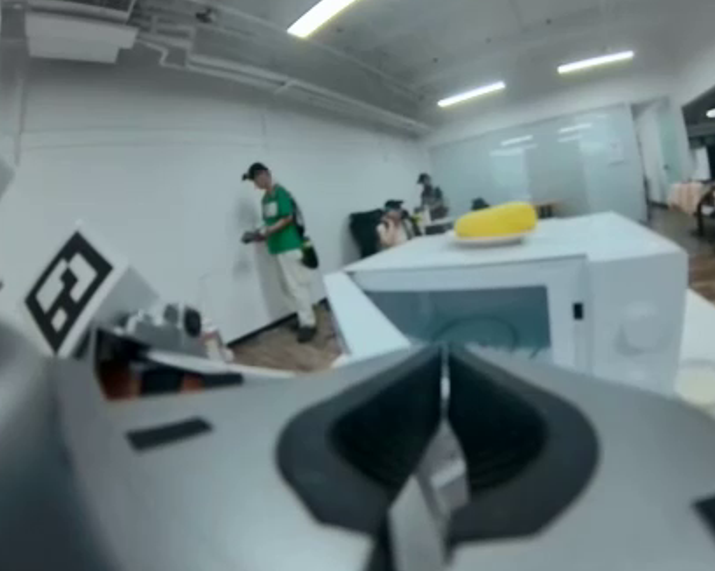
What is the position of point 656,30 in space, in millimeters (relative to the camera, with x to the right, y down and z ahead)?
(4592, -3988, 1073)

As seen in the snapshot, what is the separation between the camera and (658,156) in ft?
7.523

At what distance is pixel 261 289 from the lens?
3245 millimetres

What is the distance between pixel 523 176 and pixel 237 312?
5191mm

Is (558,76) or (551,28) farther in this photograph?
(558,76)

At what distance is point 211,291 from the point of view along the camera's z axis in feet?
9.382

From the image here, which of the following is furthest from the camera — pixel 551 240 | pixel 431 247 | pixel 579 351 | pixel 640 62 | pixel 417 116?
pixel 417 116

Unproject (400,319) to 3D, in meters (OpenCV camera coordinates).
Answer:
(0.086, 0.072, 0.556)

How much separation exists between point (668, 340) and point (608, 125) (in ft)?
17.970

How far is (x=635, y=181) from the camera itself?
264.1cm

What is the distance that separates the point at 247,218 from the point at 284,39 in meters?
2.365

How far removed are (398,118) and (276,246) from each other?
3.285 m

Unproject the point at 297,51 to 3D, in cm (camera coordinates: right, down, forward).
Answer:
(-108.7, -309.2, 287.7)

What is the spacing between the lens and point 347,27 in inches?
106.60

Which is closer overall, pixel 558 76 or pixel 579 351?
pixel 579 351

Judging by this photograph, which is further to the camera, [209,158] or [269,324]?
[269,324]

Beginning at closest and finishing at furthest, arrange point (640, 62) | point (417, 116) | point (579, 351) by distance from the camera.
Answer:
point (579, 351) < point (640, 62) < point (417, 116)

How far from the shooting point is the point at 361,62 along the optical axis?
281.0 centimetres

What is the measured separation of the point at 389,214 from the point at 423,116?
153.44 inches

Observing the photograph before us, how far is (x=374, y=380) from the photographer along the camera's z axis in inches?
3.34

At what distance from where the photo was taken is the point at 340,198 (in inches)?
156.60

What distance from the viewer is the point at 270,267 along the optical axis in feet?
10.873

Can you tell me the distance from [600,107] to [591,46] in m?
1.187
